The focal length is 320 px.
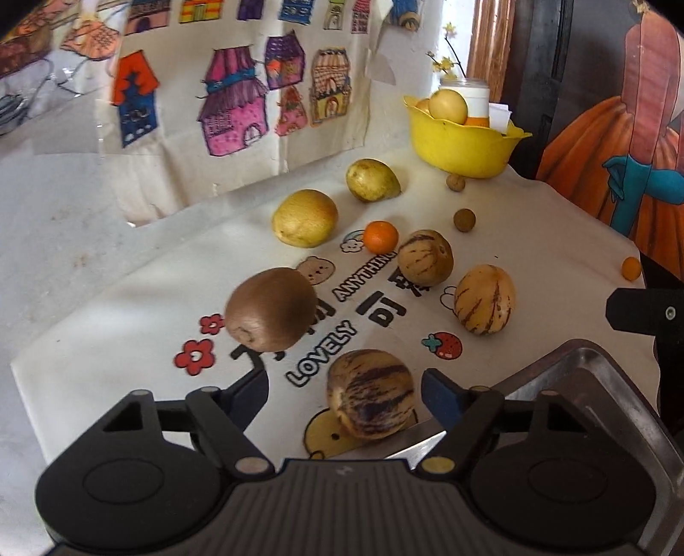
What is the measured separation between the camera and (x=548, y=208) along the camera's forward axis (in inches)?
16.93

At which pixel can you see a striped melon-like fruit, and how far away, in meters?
[369,400], 0.146 meters

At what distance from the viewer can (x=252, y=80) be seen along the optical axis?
0.252 m

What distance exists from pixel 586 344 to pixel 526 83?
703 mm

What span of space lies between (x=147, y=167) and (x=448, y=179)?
384 millimetres

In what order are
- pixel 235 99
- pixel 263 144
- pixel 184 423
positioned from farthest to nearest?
pixel 263 144 > pixel 235 99 > pixel 184 423

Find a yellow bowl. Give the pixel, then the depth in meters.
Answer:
(461, 144), 0.401 meters

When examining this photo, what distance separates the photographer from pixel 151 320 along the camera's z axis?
0.724 feet

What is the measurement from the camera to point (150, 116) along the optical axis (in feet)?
0.653

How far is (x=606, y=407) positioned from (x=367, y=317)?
21.8 centimetres

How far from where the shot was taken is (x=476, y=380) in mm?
207

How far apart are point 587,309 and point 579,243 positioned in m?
0.156

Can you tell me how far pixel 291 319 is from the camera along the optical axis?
0.643 feet

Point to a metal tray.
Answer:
[597,384]

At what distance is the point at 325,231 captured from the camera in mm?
280

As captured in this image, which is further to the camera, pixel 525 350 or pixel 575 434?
pixel 525 350

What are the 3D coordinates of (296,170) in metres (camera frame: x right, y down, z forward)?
(-0.061, -0.160, 0.374)

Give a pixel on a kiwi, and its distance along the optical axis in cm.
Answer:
(272, 315), 18.8 cm

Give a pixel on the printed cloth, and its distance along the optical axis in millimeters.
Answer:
(128, 307), 226 millimeters

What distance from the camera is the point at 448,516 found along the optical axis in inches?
1.74

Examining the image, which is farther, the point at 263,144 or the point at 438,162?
the point at 438,162

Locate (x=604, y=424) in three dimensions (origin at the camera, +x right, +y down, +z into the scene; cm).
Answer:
(20.1, 9.9, 16.9)
